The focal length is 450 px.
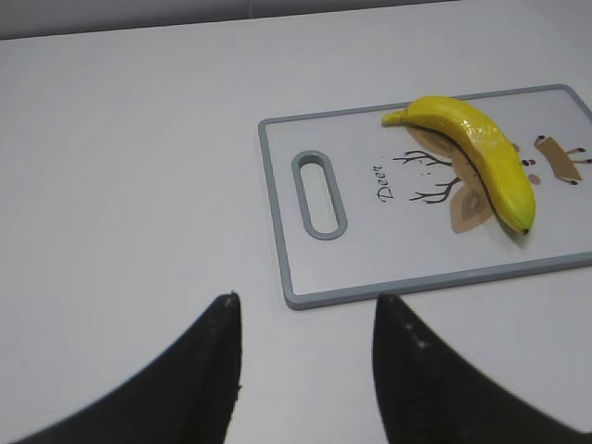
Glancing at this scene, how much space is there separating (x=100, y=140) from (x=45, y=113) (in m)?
0.090

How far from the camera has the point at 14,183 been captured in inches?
18.16

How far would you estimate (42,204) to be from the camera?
1.452 feet

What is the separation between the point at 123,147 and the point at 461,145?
0.350 m

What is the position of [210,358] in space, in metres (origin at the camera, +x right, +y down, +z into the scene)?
(-0.017, 0.028, 0.086)

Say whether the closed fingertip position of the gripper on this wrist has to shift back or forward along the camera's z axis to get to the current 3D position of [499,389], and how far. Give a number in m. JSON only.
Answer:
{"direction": "back", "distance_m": 0.043}

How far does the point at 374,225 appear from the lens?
41.1 centimetres

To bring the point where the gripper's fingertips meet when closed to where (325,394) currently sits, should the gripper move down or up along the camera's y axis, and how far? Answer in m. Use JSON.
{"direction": "down", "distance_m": 0.101}

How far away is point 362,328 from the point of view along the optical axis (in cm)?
35.6

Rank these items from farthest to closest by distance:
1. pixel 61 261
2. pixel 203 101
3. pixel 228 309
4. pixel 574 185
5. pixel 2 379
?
pixel 203 101 > pixel 574 185 > pixel 61 261 > pixel 2 379 > pixel 228 309

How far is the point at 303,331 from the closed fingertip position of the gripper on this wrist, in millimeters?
244

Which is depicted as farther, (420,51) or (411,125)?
(420,51)

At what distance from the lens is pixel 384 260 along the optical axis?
389 millimetres

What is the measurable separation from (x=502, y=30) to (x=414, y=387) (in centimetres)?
62.6

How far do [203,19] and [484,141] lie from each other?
440mm

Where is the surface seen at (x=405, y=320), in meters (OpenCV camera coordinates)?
(0.024, 0.025, 0.102)

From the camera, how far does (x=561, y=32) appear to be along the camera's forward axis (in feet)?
1.932

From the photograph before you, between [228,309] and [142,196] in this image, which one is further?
[142,196]

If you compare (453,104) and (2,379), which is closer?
(2,379)

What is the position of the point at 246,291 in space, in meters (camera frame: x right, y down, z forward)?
(-0.044, 0.069, 0.378)

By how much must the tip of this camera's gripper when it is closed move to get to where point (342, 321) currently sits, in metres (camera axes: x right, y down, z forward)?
(0.033, 0.057, 0.241)

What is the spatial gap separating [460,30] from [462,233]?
33.4cm

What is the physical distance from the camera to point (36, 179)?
1.522 feet

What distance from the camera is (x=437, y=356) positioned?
8.7cm

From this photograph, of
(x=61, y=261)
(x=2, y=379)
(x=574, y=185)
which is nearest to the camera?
(x=2, y=379)

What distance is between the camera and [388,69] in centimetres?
55.7

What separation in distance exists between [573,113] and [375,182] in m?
0.238
